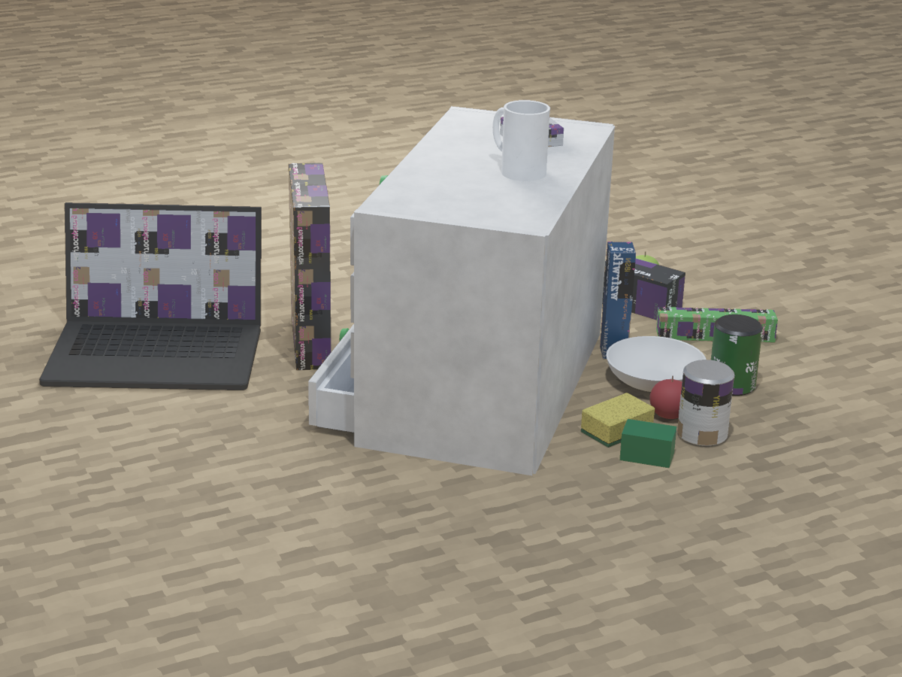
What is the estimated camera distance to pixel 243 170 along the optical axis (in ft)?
11.21

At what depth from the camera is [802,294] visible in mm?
2915

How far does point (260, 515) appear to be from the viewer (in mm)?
2213

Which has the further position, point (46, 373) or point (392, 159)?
point (392, 159)

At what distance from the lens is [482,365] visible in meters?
2.27

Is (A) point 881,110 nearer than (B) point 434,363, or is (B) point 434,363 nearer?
(B) point 434,363

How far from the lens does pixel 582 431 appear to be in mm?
2438

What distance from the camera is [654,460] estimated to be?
235.5cm

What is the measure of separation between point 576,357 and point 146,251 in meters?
0.73

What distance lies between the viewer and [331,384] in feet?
7.97

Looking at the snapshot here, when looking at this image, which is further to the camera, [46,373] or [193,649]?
[46,373]

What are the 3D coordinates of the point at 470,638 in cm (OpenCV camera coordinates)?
(2.3, 36.1, 197.7)

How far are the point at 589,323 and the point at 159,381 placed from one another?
0.68 meters

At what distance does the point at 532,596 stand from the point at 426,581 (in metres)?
0.14

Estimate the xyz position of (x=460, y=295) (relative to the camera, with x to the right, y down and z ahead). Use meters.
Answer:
(0.013, -0.058, 2.237)

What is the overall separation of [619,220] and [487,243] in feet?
3.48

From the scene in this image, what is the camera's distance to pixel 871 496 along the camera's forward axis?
2.30 meters

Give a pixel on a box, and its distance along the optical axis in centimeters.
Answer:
(703, 322), 271.9 centimeters
